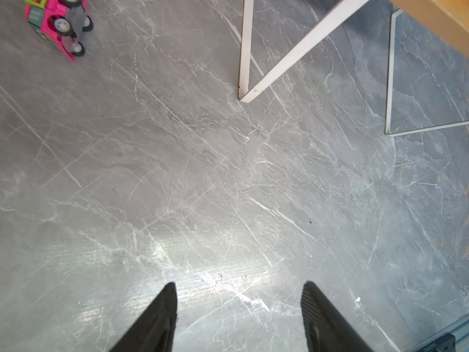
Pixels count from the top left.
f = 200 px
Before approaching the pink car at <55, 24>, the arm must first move 13 cm left and 11 cm up.
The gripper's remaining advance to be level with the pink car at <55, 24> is 12 cm.
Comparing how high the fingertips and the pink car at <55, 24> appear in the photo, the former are lower.
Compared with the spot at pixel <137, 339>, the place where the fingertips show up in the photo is higher.
